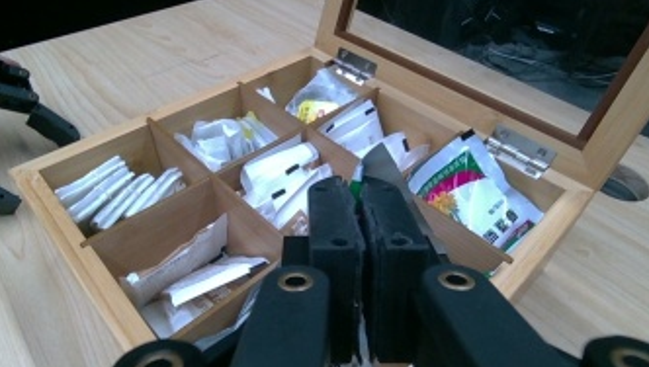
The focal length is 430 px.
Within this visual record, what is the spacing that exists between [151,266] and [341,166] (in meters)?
0.12

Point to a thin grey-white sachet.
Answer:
(399,151)

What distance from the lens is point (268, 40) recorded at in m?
0.52

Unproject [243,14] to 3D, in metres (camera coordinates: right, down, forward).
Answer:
(-0.109, -0.227, 0.566)

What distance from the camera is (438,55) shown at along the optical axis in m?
0.30

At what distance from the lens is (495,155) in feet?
0.85

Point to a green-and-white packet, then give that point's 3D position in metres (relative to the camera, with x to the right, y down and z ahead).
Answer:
(472, 200), at (0.086, 0.010, 0.249)

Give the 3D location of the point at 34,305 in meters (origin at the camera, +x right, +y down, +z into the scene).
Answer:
(-0.174, 0.073, 0.250)

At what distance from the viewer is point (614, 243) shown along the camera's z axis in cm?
30.6

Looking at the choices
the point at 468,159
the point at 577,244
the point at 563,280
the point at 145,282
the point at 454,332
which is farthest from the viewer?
the point at 577,244

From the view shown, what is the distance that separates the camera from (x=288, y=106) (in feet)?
1.07

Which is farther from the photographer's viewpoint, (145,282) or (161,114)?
(161,114)

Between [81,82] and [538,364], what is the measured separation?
48.6 cm

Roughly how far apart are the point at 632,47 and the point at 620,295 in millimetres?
155

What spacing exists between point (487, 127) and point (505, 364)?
0.779 feet

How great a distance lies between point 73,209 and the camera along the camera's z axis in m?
0.22

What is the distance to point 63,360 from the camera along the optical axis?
22.8 centimetres

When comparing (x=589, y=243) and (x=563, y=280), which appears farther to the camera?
(x=589, y=243)

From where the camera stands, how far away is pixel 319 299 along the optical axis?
6.5 cm
